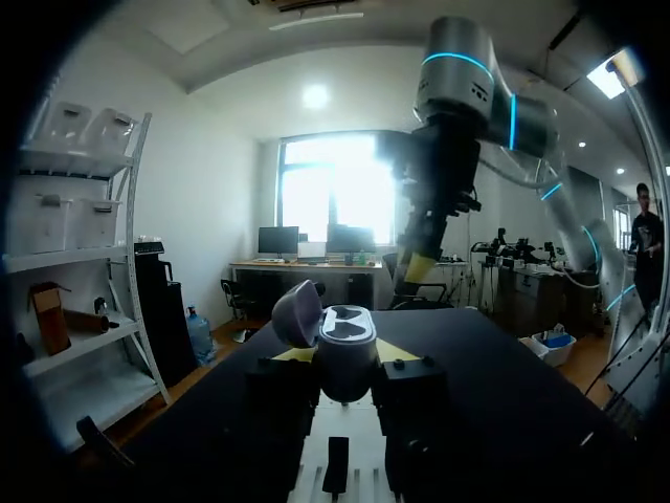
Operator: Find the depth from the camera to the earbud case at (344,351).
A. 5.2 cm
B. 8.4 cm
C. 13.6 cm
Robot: B. 8.4 cm
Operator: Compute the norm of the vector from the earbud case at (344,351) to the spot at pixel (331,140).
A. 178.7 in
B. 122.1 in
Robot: B. 122.1 in
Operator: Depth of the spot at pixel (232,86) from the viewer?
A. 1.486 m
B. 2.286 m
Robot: A. 1.486 m
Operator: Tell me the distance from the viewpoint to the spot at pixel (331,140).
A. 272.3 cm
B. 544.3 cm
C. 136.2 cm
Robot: A. 272.3 cm
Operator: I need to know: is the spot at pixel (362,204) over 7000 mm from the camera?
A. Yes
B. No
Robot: B. No
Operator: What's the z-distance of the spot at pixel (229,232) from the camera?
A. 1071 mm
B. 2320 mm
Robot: B. 2320 mm
